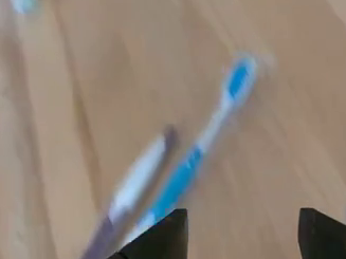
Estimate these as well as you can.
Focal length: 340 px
Current distance from fingertips to the blurred blue brush seen at 202,152? No need to be exact.
=> 0.11 meters.
